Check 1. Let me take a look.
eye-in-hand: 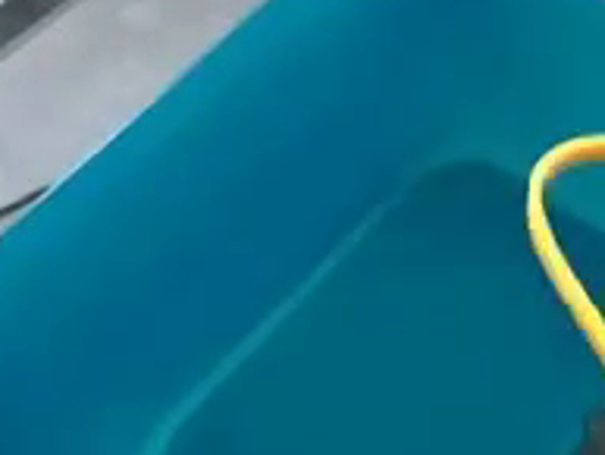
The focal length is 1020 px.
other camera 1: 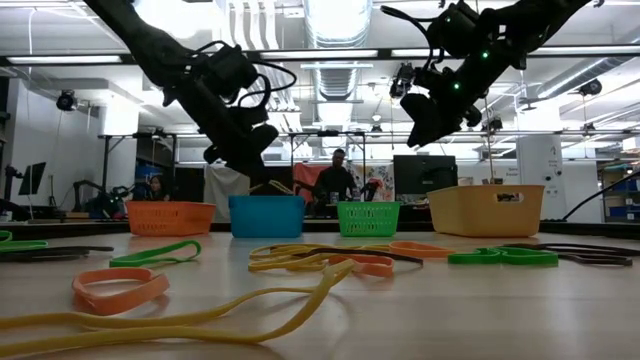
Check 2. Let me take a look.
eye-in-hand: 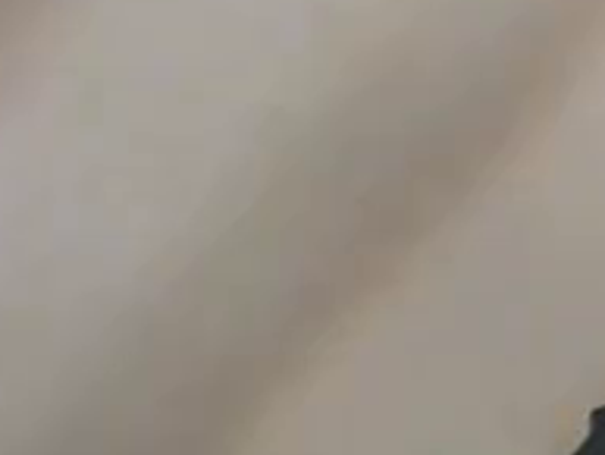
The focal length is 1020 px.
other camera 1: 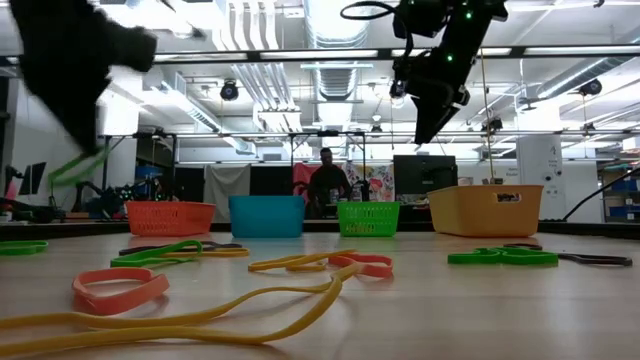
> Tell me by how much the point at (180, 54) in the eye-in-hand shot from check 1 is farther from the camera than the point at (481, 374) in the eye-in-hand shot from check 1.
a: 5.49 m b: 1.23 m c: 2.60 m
b: 1.23 m
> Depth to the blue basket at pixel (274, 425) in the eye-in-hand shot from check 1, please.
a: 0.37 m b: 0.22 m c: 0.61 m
b: 0.22 m
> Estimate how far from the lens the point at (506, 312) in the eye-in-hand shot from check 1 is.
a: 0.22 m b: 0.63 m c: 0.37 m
a: 0.22 m
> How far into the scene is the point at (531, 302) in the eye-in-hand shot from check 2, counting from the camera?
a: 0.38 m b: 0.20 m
b: 0.20 m
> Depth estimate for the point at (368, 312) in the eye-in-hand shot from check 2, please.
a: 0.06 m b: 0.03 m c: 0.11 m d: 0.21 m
d: 0.21 m
